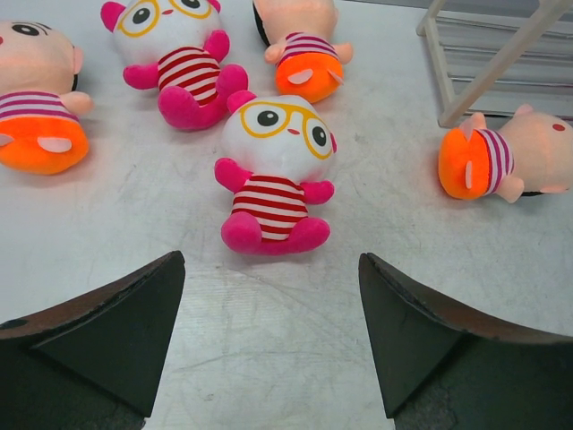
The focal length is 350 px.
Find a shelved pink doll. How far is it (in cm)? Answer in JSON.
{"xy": [172, 42], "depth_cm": 39.9}
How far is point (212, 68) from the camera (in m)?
0.412
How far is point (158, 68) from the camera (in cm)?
40.1
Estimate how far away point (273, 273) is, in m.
0.395
